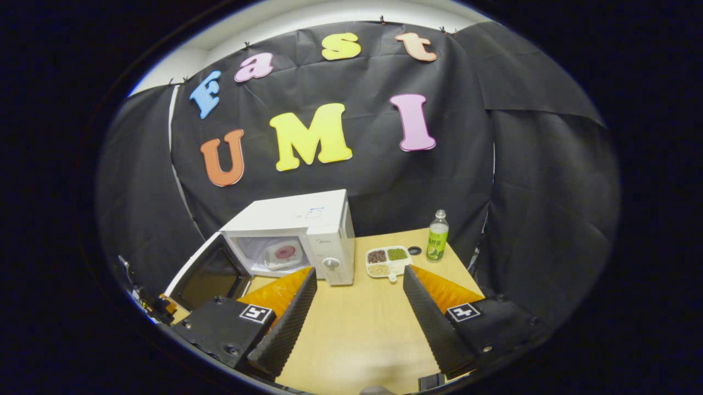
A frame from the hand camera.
[request] What is the direct line distance between the microwave at column 307, row 219 and the point at column 338, row 172?
[reply] 399 mm
[request] Distance of the green-labelled bottle at column 436, row 236 from the lens?
[reply] 488 mm
[request] the microwave at column 307, row 219 or the point at column 289, row 210 nearer to camera
[reply] The microwave at column 307, row 219
[request] i need the depth for the point at column 455, row 130
[reply] 701 mm
[request] what is distance of the point at column 361, row 176 to the camera
[reply] 814 mm
[request] What's the extra depth of the point at column 483, row 143 beyond the point at column 232, row 224?
[reply] 188 mm
[request] Estimate the distance from the camera to the point at column 459, row 180.
[reply] 782 mm
[request] How far is the point at column 338, row 172 from where the picture was taken?
[reply] 812 mm
